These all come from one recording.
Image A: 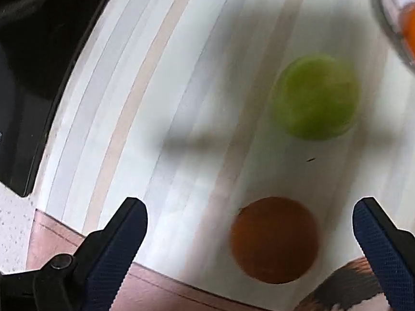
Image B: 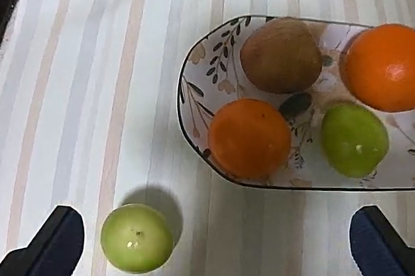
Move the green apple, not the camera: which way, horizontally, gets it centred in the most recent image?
right

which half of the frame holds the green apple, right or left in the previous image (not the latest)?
right

